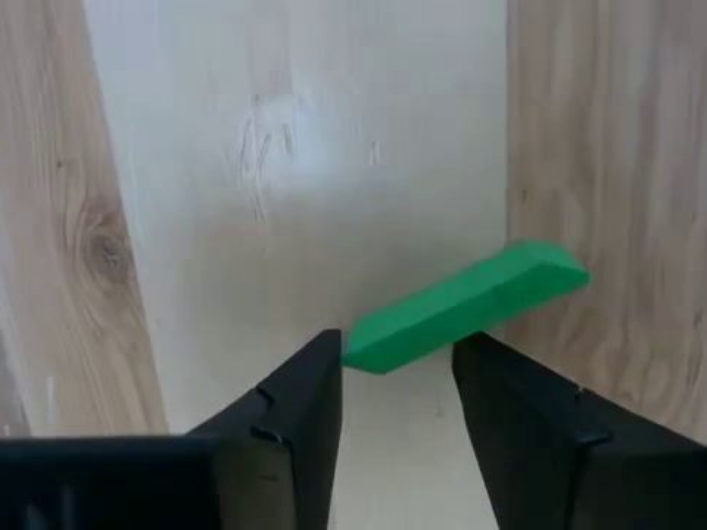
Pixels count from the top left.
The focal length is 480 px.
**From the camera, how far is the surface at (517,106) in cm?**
8.2 cm.

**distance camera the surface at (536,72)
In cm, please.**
8.0 cm.

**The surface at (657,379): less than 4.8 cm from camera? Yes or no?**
No.

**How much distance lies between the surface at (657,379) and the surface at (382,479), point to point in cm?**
6.2 cm.

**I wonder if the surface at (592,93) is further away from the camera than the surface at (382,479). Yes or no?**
No.

